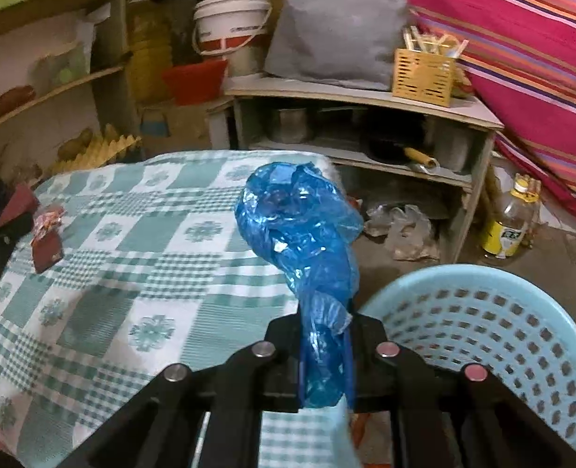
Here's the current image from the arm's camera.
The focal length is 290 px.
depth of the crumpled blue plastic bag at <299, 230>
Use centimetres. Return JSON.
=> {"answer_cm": 12.3}
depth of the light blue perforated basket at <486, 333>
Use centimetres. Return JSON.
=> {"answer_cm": 25.7}
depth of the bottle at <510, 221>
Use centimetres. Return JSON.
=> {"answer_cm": 79.0}
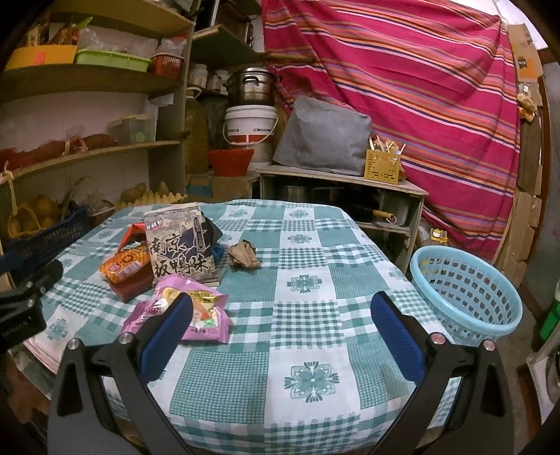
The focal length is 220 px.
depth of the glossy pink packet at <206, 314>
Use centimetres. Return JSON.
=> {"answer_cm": 20.0}
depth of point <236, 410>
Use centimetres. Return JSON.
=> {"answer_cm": 12.5}
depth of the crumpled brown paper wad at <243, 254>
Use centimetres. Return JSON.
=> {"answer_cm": 31.0}
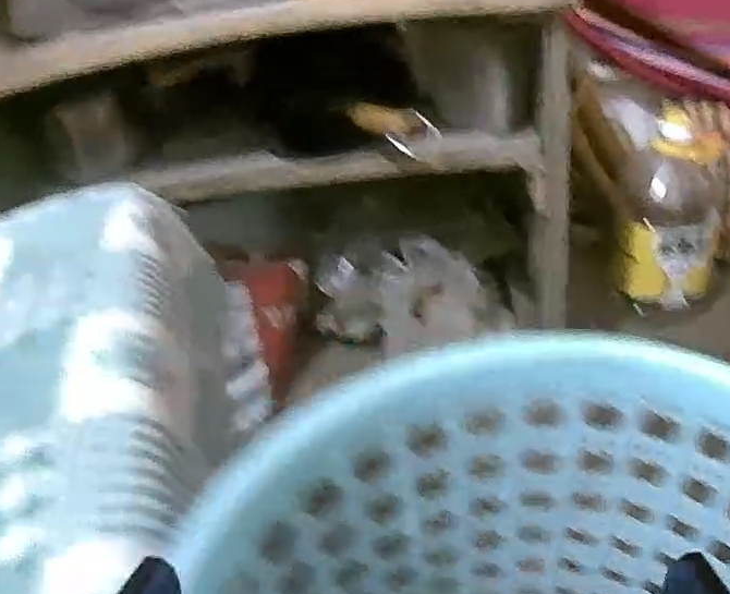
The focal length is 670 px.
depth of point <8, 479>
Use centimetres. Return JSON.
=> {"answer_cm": 25.0}
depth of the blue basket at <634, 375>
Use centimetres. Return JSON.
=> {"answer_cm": 23.4}
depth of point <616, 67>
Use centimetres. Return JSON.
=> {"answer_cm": 105.5}
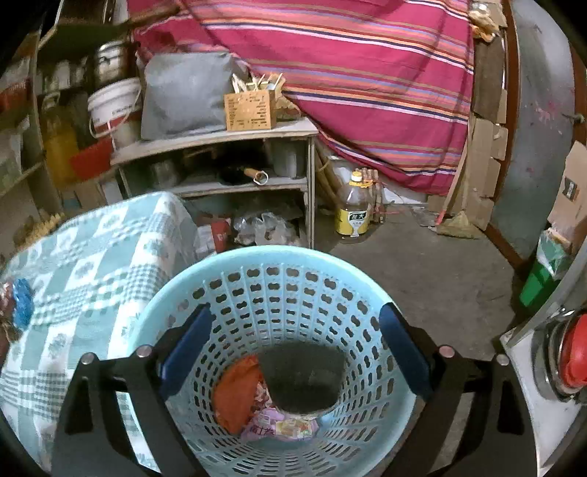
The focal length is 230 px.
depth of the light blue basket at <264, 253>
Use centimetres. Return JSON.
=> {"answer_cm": 25.4}
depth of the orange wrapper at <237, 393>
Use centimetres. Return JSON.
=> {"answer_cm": 27.6}
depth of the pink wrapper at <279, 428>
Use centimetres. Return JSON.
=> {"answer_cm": 24.1}
